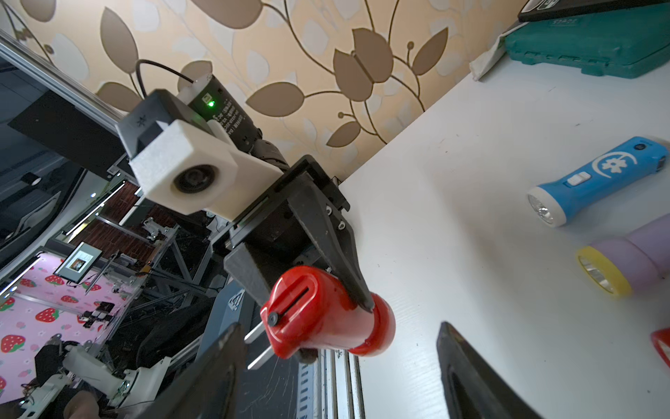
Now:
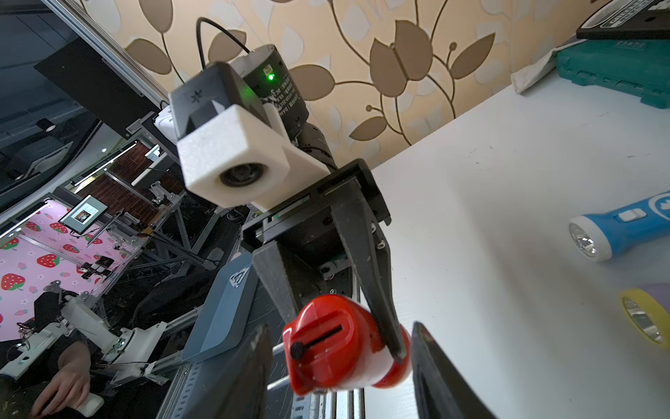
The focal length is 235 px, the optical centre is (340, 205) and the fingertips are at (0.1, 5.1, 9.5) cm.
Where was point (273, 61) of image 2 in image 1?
[212, 89]
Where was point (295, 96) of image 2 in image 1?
[239, 118]
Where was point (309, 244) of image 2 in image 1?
[277, 241]
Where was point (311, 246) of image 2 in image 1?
[280, 243]
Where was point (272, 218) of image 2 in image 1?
[237, 225]
